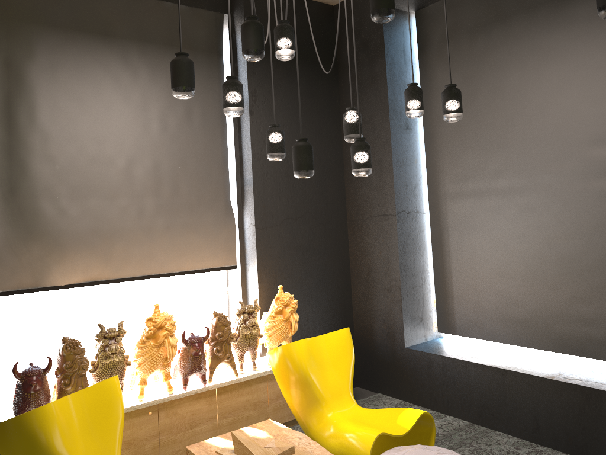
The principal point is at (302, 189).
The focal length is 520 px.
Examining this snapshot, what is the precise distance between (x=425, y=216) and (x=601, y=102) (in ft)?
6.05

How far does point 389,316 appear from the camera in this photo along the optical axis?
492cm

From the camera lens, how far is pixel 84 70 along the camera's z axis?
4.14 m

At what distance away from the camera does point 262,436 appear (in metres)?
3.43

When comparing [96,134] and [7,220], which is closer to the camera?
[7,220]

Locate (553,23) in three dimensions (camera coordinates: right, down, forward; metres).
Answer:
(1.95, -1.29, 4.07)

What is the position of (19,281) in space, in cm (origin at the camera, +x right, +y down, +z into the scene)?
(-204, 66, 377)

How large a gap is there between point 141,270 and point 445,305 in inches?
109

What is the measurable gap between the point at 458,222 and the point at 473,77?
1.31 meters

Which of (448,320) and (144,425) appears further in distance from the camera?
(448,320)

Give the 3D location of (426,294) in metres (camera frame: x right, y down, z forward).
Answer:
(1.18, 1.00, 5.00)

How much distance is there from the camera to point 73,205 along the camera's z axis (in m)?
4.01

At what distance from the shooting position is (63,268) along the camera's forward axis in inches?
154

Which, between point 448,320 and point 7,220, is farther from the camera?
point 448,320

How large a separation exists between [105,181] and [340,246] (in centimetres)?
235

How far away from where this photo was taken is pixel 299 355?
3.56m

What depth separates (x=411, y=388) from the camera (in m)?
4.72

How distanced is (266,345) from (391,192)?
1786 millimetres

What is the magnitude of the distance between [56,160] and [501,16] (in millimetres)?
3784

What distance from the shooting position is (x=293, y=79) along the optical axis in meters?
5.12

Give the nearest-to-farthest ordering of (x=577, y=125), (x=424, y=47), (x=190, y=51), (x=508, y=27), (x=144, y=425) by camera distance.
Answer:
(x=144, y=425)
(x=577, y=125)
(x=508, y=27)
(x=190, y=51)
(x=424, y=47)

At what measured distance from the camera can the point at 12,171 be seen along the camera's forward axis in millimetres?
3776

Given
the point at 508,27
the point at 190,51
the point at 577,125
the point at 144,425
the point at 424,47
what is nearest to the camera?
the point at 144,425
